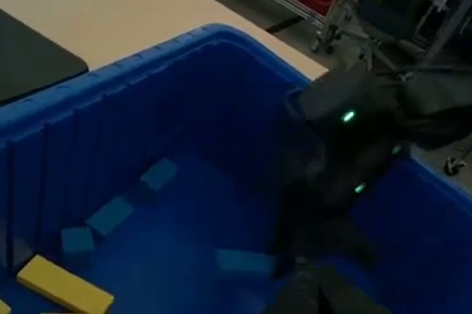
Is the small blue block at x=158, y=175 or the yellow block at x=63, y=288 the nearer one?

the yellow block

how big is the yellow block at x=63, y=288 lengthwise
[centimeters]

approx. 8.9 centimeters

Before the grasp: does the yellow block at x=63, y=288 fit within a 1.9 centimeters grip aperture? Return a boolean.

false

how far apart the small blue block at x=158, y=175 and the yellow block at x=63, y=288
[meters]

approx. 0.196 meters

